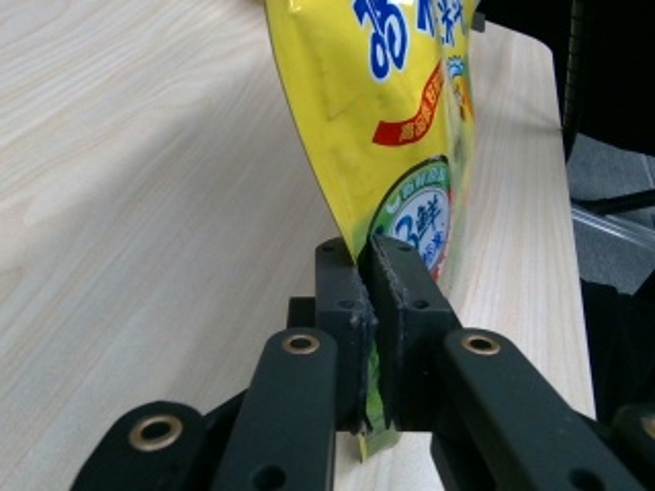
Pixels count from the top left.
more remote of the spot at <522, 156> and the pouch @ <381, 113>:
the spot at <522, 156>
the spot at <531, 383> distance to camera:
6.3 centimetres
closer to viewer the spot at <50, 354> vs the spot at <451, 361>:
the spot at <451, 361>
